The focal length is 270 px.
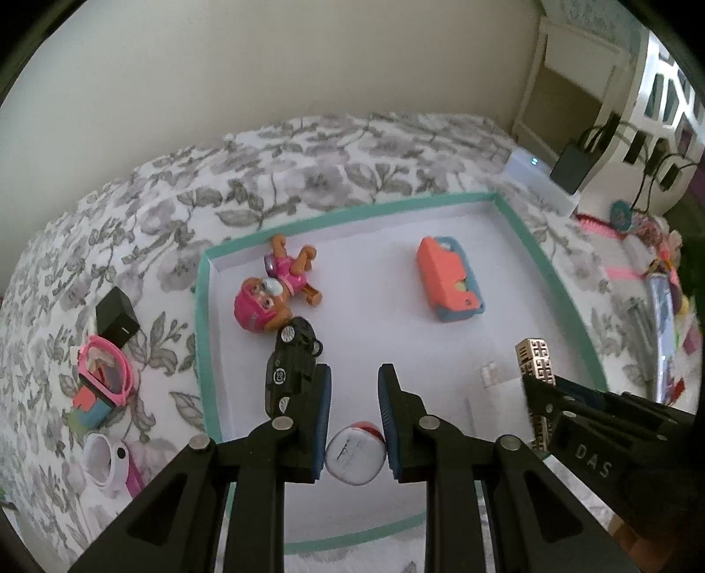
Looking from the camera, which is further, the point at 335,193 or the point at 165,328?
the point at 335,193

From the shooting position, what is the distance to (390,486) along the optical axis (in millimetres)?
147

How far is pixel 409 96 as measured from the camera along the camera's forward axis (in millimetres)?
380

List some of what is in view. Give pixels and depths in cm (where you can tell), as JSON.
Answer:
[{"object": "black cube", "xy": [117, 318]}, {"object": "small white plug", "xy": [489, 375]}, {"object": "black toy car", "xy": [291, 366], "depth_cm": 15.7}]

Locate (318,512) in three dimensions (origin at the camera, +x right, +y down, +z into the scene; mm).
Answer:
(-22, 138, 139)

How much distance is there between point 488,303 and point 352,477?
0.184 m

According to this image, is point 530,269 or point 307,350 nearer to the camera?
point 307,350

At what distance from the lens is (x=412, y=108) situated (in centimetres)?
40.1

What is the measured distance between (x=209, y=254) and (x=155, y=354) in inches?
4.04

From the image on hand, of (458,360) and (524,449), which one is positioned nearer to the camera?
(524,449)

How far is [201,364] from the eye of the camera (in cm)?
16.0

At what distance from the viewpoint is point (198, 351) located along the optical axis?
16.2cm

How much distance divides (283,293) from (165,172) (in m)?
0.356

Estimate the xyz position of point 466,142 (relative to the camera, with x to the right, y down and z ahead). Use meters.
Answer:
(0.174, -0.244, 0.334)

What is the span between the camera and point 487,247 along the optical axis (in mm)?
234

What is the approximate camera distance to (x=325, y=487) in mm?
147

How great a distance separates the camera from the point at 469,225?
9.70 inches

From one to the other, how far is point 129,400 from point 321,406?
213 mm
